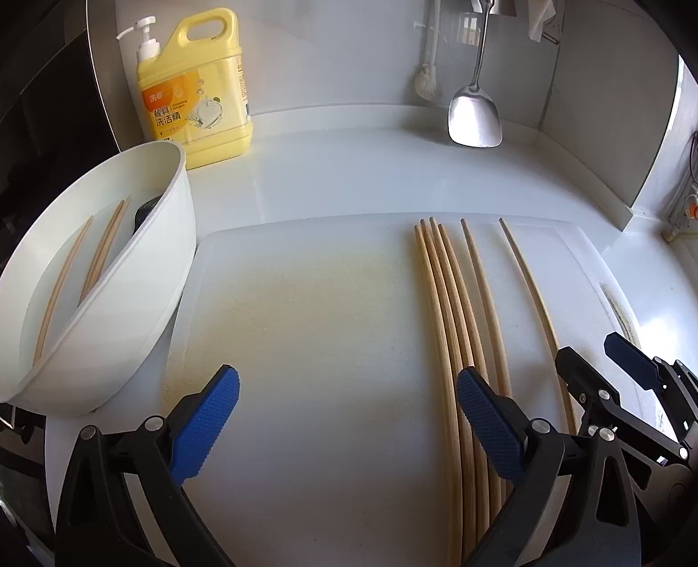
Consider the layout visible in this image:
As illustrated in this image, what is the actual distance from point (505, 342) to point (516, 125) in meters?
0.473

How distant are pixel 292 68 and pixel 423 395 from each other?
1.388 ft

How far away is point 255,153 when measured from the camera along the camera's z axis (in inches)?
12.60

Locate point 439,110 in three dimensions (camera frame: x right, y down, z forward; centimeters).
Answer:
(14.8, -28.5, 36.1)

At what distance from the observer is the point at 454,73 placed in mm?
312

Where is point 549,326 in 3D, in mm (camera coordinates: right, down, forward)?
(138, 28, 147)

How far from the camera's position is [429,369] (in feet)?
0.440

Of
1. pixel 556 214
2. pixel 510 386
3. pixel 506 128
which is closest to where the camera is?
pixel 510 386

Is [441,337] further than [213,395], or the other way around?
[441,337]

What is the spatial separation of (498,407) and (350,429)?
0.070 meters

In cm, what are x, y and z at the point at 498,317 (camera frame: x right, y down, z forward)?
(9.5, 2.1, 15.3)

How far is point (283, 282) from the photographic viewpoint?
17.0cm

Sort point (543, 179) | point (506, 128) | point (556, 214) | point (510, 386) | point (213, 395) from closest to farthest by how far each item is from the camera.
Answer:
point (213, 395) → point (510, 386) → point (556, 214) → point (543, 179) → point (506, 128)

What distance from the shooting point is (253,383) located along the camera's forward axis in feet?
0.425

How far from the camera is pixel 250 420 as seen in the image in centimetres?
11.7

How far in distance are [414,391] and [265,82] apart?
42.3cm

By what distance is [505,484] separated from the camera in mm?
88

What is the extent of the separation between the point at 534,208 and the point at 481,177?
0.074 metres

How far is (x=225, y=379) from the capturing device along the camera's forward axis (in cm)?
9.4

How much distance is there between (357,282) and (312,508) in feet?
0.431

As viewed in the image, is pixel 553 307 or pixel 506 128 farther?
pixel 506 128

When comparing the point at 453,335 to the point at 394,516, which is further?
the point at 453,335

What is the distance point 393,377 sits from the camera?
5.20 inches
